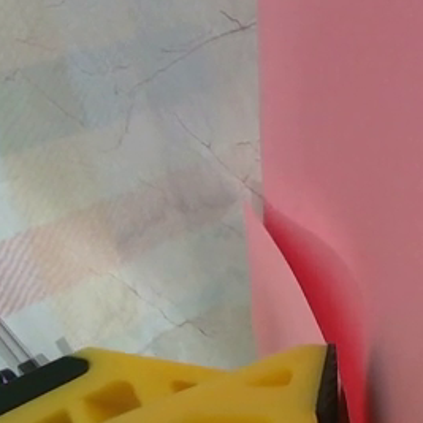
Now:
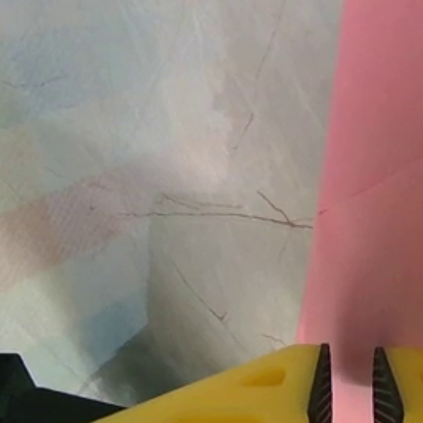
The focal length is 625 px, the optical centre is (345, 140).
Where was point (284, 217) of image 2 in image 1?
[238, 24]
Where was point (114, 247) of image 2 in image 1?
[135, 122]
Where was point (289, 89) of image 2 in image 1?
out of view
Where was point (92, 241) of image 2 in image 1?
[119, 125]
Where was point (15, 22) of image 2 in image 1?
out of view
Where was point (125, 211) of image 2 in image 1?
[140, 80]
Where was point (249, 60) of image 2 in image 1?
out of view
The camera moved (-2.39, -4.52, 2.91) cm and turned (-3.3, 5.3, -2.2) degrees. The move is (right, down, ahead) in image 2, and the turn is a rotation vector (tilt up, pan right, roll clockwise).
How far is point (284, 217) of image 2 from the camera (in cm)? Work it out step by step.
Match in image 1: (238, 24)
Lens distortion: small
Corrected for the turn = (238, 24) rotated by (3.3, -5.3, 2.2) degrees = (181, -22)
Parallax in y = -22 - 217 = -239 px
Pixels from centre = -22 - 140 = -162 px
Depth = (focal length * move down - pixels from centre * move ahead) / parallax = (625 * (-4.52) - (-162) * 2.91) / (-239) = (-2825 - (-471.42)) / (-239) = -2353.58 / (-239) = 9.8 cm
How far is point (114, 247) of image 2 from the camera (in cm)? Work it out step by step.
Match in image 1: (135, 122)
Lens distortion: small
Corrected for the turn = (135, 122) rotated by (3.3, -5.3, 2.2) degrees = (69, 75)
Parallax in y = 75 - 247 = -172 px
Pixels from centre = 75 - 140 = -65 px
Depth = (focal length * move down - pixels from centre * move ahead) / parallax = (625 * (-4.52) - (-65) * 2.91) / (-172) = (-2825 - (-189.15)) / (-172) = -2635.85 / (-172) = 15.3 cm
